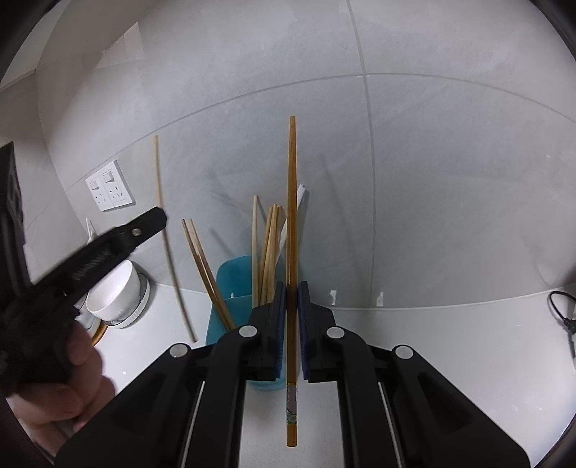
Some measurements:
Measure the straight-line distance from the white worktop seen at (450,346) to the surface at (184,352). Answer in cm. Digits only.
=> 36.6
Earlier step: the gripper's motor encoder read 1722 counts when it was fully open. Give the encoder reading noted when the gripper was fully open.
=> 1722 counts
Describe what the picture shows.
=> A black gripper reaches over a white worktop towards a blue holder with thin wooden sticks in it, with white bowls and a hand at the left and a grey wall behind.
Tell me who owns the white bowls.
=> Can't tell from the photo
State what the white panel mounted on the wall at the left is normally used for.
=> Plugging in or switching electrical devices
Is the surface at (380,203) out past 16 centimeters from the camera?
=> Yep
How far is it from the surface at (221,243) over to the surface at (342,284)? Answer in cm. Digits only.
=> 19.5
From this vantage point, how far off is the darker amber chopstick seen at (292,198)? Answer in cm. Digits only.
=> 14.5
